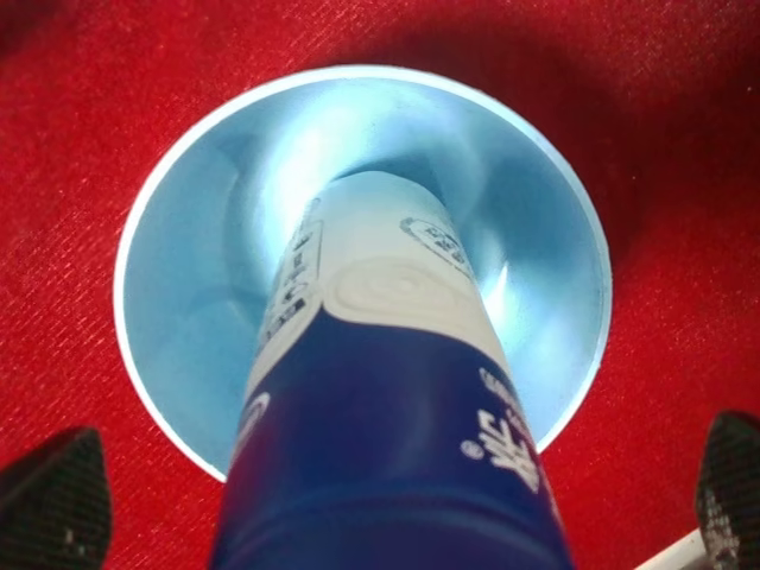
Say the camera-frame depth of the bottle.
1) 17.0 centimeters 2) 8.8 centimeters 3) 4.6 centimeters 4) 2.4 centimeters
2
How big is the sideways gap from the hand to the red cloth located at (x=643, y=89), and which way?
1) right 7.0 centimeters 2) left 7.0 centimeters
1
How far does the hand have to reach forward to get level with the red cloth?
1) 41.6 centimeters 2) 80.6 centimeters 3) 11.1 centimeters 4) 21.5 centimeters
3
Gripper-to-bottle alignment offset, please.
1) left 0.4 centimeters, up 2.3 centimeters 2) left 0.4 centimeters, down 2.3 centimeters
1
